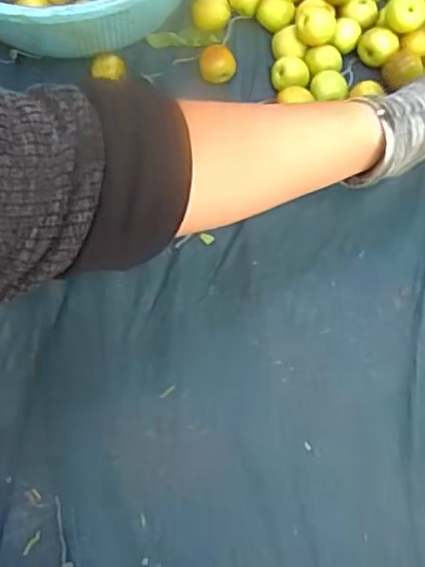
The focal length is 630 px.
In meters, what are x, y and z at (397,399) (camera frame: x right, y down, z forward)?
(0.126, 0.077, 0.433)

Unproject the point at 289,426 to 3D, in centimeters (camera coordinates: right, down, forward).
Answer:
(5.2, 9.5, 43.4)

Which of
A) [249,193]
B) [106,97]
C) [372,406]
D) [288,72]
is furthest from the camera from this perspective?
[288,72]

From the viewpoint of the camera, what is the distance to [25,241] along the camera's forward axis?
0.297m

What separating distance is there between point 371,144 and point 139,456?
0.255m

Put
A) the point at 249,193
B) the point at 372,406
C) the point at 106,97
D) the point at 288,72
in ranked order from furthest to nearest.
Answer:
the point at 288,72
the point at 372,406
the point at 249,193
the point at 106,97

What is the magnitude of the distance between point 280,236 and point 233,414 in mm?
139

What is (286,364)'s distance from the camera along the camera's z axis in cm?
44.8

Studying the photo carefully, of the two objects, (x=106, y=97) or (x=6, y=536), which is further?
(x=6, y=536)

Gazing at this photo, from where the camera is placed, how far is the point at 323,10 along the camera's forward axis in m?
0.517

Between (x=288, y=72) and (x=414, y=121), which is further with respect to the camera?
(x=288, y=72)

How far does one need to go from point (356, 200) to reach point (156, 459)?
0.807 ft

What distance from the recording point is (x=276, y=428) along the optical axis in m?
0.435

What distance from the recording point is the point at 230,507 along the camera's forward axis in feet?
1.376

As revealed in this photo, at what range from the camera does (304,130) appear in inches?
15.23

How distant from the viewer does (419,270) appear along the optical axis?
1.517 ft

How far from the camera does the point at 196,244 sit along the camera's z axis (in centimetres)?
48.9

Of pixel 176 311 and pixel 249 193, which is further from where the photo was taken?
pixel 176 311

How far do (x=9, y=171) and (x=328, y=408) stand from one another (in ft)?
0.878

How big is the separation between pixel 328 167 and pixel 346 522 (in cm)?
22.4

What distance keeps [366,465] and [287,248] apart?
0.162 metres

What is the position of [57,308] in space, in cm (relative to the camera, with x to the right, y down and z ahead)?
(-11.1, 1.7, 45.9)

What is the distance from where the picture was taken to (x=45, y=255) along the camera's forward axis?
306 mm
